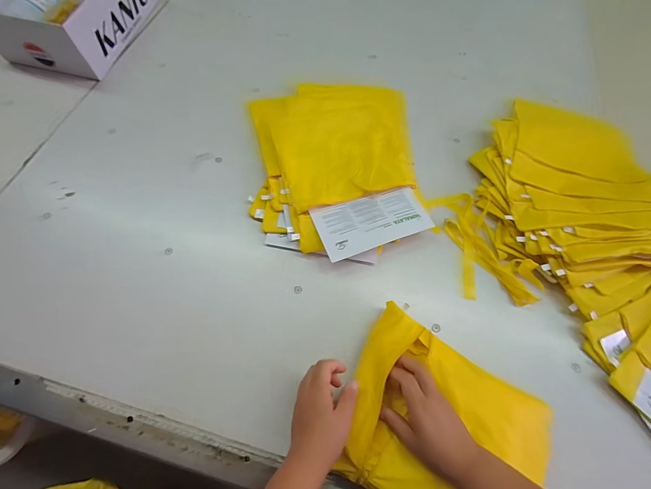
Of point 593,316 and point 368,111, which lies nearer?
point 593,316

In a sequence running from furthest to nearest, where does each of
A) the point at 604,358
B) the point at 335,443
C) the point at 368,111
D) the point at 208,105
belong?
the point at 208,105 > the point at 368,111 > the point at 604,358 > the point at 335,443

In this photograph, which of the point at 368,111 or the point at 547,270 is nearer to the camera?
the point at 547,270

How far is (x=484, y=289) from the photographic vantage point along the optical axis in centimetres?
54.6

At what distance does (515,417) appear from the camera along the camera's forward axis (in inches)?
16.26

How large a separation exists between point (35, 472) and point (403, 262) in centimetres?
171.9

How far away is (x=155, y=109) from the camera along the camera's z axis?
714 mm

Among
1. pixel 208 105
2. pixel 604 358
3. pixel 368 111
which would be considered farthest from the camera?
pixel 208 105

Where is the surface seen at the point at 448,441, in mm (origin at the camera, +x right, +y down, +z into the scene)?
(145, 232, 349)

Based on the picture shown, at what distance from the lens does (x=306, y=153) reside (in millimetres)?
616

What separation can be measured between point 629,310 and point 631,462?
0.777 feet

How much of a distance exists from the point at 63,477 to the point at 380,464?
1.574m

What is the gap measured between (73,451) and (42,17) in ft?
5.097

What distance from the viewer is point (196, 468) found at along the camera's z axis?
41.4cm

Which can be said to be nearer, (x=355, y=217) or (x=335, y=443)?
(x=335, y=443)

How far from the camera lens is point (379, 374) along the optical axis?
0.410 metres

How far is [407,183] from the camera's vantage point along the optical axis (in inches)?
23.23

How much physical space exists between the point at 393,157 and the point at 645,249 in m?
0.463

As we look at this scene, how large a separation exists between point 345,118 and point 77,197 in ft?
1.909

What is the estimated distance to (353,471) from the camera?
370 mm

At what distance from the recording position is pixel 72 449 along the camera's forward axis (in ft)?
4.093

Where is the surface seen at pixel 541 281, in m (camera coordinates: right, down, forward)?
(0.393, 0.066, 0.541)

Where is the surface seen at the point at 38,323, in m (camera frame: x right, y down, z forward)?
(-0.525, 0.143, 0.542)
